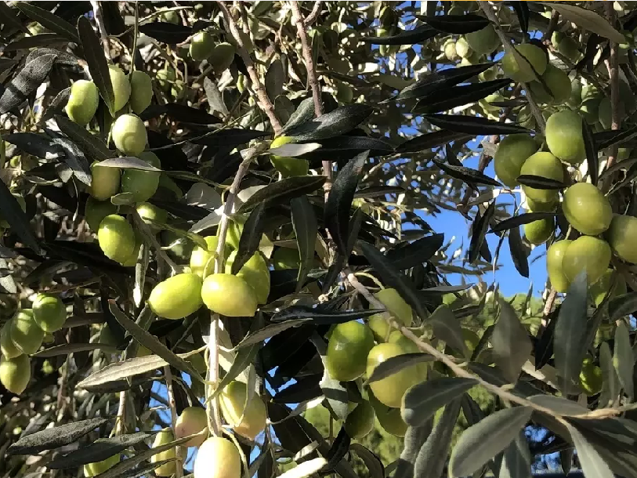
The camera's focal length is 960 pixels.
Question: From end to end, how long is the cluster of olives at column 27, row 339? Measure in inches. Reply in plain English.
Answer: The longest measurement of the cluster of olives at column 27, row 339 is around 2.0 inches.

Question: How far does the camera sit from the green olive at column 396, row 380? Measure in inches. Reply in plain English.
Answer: The distance from the camera to the green olive at column 396, row 380 is 13.2 inches.

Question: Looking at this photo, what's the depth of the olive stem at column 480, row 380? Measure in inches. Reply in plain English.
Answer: The camera is separated from the olive stem at column 480, row 380 by 12.5 inches.

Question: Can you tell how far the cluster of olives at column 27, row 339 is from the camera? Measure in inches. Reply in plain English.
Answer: The distance from the camera to the cluster of olives at column 27, row 339 is 18.6 inches.

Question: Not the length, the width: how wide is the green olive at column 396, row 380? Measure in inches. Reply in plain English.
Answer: The breadth of the green olive at column 396, row 380 is about 0.8 inches.

